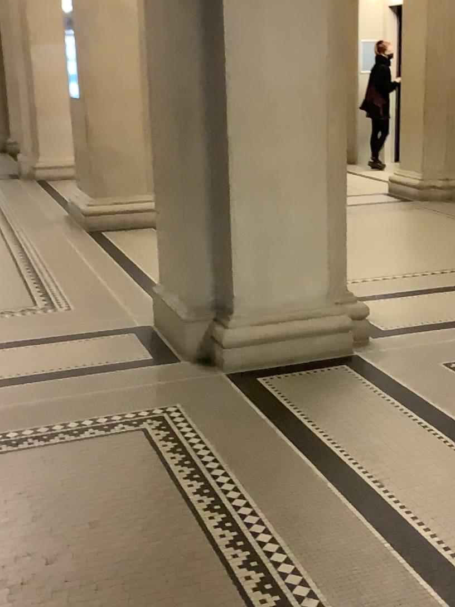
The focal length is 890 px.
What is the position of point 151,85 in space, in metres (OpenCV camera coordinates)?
(-0.38, -1.09, 4.44)

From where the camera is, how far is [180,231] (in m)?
4.67

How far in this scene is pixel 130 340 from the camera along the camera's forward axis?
486cm

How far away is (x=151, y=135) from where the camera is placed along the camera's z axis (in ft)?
15.1

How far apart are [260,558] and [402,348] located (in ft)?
6.98

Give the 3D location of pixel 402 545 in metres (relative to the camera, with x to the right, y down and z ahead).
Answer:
(0.55, 0.75, 2.77)

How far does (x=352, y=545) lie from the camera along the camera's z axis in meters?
2.79

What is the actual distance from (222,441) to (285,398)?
0.52 meters

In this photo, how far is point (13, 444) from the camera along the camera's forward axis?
362 cm

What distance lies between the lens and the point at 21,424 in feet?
12.5

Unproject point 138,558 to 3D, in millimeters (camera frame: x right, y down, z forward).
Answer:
(-270, 777, 2767)

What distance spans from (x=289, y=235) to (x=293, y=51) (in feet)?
2.93

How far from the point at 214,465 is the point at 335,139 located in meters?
1.95

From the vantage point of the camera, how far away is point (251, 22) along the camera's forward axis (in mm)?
4100

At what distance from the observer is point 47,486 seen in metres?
3.25

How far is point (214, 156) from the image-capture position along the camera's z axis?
4255mm
